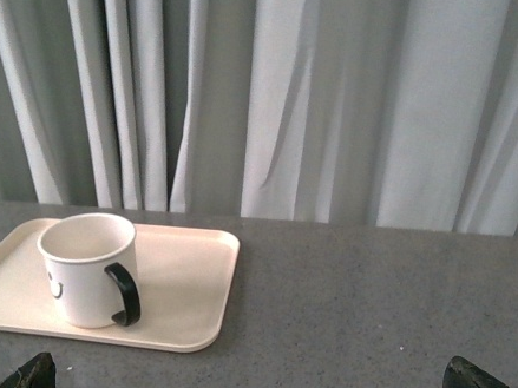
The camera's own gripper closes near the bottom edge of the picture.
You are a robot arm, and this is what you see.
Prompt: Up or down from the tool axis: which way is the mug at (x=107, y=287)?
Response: down

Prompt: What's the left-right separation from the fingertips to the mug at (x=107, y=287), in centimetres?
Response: 10.6 cm to the left

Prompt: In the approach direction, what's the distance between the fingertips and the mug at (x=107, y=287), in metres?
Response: ~0.295 m

